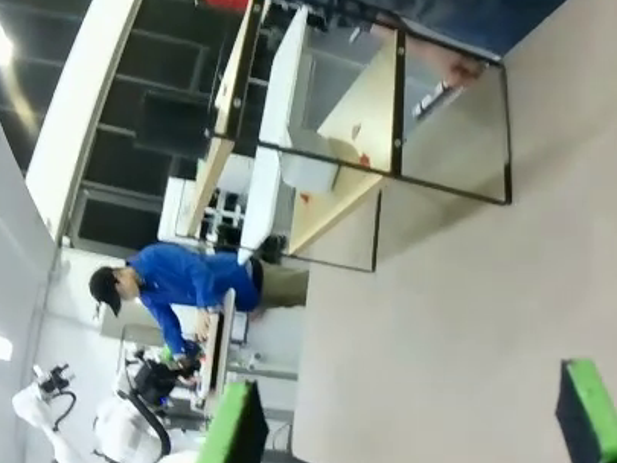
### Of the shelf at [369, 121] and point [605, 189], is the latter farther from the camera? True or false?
false

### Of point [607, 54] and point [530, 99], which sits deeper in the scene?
point [530, 99]

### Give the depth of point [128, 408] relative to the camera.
~114.8 cm

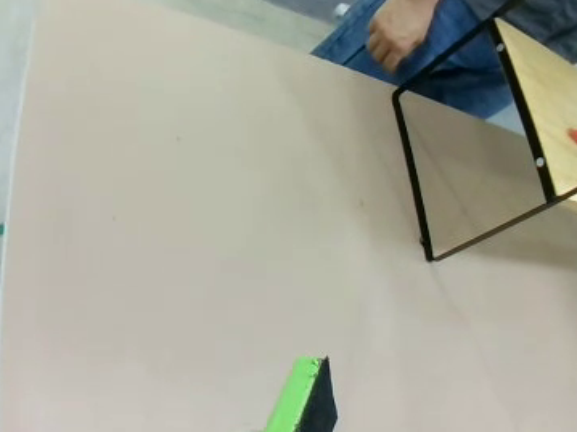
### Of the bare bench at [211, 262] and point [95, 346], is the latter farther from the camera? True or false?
false

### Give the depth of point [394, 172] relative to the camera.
~70.8 cm

